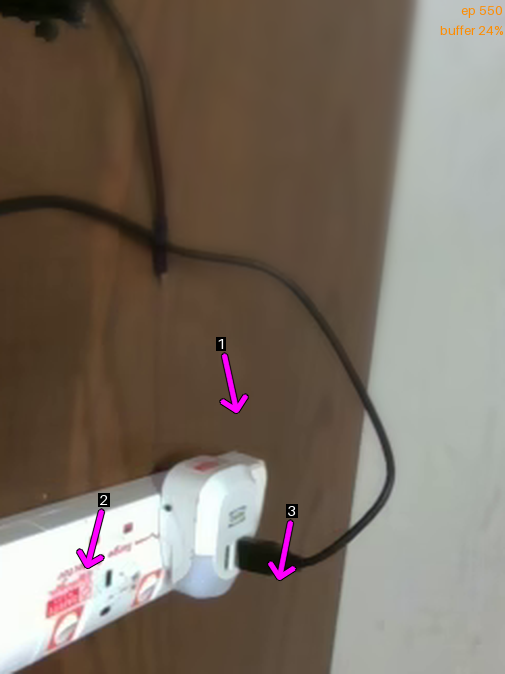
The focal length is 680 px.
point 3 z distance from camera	510 mm.
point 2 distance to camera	301 mm.
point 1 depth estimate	433 mm.
